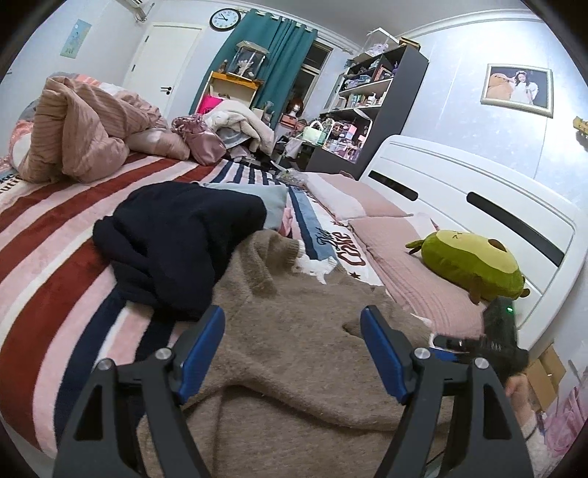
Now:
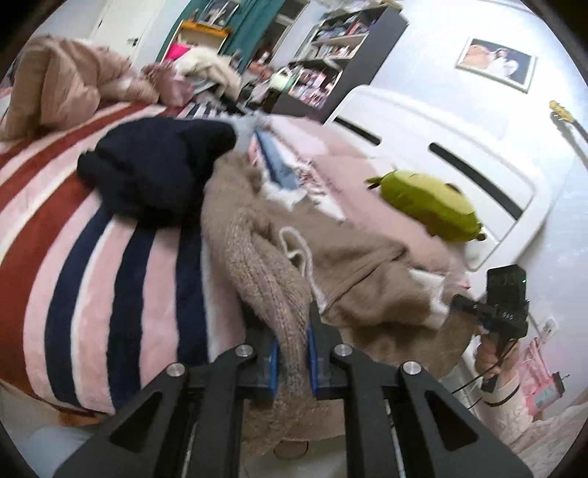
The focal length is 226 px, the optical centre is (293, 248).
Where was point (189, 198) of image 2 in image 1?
[208, 295]
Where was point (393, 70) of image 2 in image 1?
[421, 115]
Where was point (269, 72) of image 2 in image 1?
[302, 125]
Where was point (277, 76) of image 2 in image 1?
[309, 129]
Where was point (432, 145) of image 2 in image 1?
[470, 195]
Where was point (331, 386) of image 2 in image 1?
on the gripper
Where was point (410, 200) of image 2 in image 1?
[453, 265]
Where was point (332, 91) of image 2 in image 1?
[364, 143]
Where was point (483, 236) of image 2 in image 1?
[527, 291]
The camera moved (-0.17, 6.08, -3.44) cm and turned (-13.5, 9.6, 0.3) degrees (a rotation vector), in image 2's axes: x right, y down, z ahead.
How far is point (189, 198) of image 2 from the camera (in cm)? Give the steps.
Same point in image 1: (208, 295)
Lens distortion: too large to triangulate
Estimated depth ~ 25.3 cm
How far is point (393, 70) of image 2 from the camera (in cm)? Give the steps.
Same point in image 1: (421, 115)
Lens distortion: too large to triangulate
Estimated depth ~ 114.6 cm
